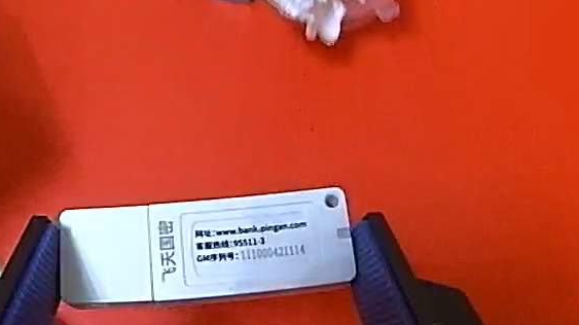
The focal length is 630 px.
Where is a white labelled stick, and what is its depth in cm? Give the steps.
Location: (209, 249)
Edges: (201, 200), (209, 300)
Apparent span = sqrt((209 - 201)^2 + (300 - 200)^2) = 100 px
True span ≈ 1.9 cm
Depth = focal length * true span / apparent span = 630 * 1.9 / 100 = 12.0 cm
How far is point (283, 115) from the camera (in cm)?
21.9
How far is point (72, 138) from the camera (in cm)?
22.1
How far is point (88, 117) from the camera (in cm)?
22.5
